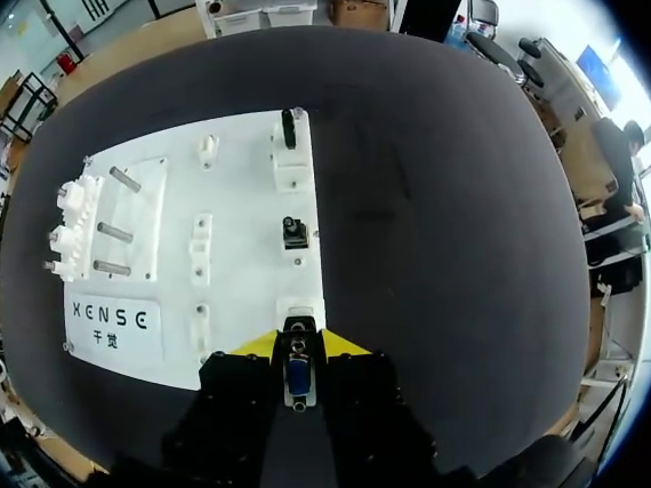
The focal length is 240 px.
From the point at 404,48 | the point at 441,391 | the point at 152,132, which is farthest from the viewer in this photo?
the point at 404,48

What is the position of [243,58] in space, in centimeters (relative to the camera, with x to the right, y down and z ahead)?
(-10.5, -25.2, 24.2)

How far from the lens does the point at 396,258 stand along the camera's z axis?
0.195m

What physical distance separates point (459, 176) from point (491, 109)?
17.8cm

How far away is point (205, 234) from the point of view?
0.178m

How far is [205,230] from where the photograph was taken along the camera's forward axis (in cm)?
17.8

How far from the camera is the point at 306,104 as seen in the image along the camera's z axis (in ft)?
0.739

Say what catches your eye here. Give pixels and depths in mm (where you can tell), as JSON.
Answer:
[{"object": "white fixture board", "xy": [244, 185], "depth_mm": 191}, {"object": "USB connector", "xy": [297, 375], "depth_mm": 88}, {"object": "white socket block", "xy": [298, 311]}]

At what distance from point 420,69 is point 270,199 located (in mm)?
293

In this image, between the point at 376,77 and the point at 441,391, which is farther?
the point at 376,77

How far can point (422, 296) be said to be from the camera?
190 millimetres

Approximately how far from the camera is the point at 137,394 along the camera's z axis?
0.474 feet

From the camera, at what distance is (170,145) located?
0.196 metres

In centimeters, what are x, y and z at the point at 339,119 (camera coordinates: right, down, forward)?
(1.6, -12.7, 22.3)

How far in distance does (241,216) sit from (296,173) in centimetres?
5.6

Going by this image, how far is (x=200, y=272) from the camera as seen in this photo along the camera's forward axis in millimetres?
172

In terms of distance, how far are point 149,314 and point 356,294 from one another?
0.177 metres
